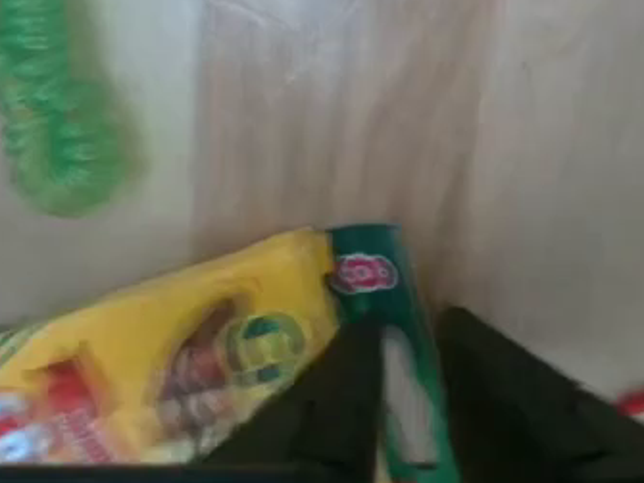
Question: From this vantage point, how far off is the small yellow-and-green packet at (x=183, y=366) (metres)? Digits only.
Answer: 0.105

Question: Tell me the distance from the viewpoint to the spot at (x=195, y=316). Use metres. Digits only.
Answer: 0.104

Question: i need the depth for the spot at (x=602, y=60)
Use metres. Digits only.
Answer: 0.083

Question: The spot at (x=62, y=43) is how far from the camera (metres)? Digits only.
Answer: 0.103

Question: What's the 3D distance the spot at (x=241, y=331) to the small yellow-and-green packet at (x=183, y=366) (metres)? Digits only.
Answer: 0.012

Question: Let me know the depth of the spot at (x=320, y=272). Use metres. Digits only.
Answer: 0.101

